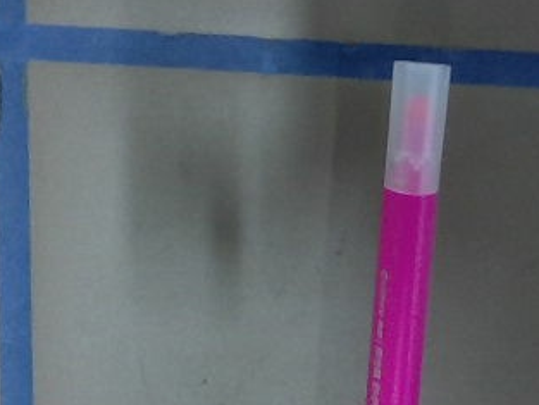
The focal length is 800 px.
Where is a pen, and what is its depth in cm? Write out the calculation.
Position in the image: (398, 340)
Edge pixels: (376, 284), (429, 289)
Apparent size = sqrt((429 - 376)^2 + (289 - 284)^2) = 53 px
Physical size ≈ 1.4 cm
Distance = focal length * physical size / apparent size = 800 * 1.4 / 53 = 21.1 cm
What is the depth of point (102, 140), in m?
0.215
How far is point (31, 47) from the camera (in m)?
0.209
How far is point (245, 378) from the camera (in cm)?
23.1
